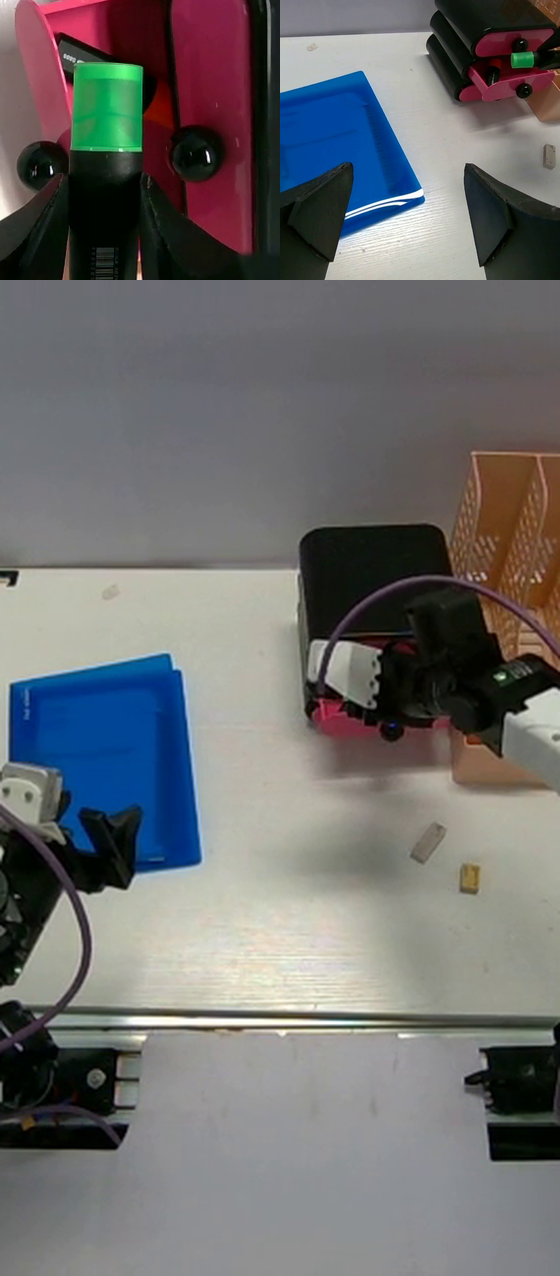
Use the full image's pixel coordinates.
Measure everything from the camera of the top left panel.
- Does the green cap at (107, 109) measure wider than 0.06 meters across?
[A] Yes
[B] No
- [B]
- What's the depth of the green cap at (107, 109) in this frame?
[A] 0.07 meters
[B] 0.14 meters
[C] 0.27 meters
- [B]
